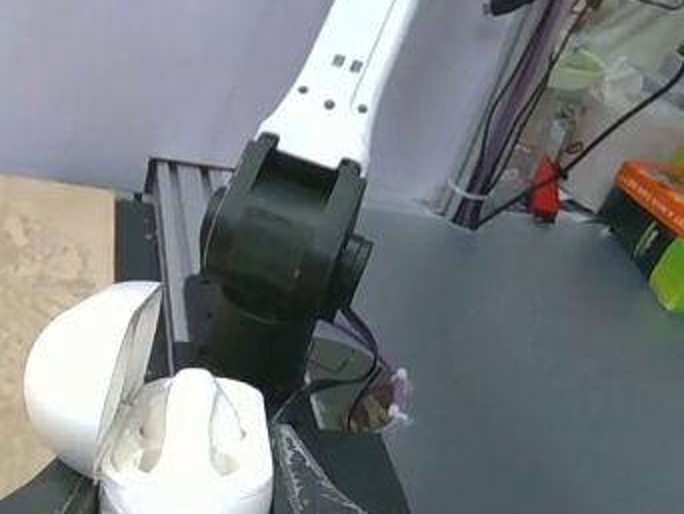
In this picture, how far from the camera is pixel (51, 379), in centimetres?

10.1

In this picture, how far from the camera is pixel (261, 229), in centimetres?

39.6

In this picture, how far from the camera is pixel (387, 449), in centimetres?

47.0

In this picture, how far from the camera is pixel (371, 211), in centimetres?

74.7

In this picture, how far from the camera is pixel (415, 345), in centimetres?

57.6

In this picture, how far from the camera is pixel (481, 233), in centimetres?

77.7

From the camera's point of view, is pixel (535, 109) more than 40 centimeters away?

Yes.

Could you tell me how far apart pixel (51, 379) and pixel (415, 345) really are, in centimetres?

48.7

